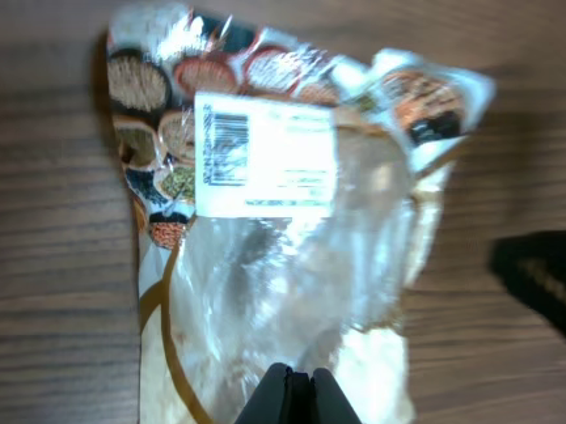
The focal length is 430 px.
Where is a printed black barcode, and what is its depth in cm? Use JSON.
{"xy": [226, 124], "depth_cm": 16.5}
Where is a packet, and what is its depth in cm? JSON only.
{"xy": [287, 141], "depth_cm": 17.7}
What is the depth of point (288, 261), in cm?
18.6
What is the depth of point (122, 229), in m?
0.164
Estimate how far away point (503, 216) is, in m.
0.251
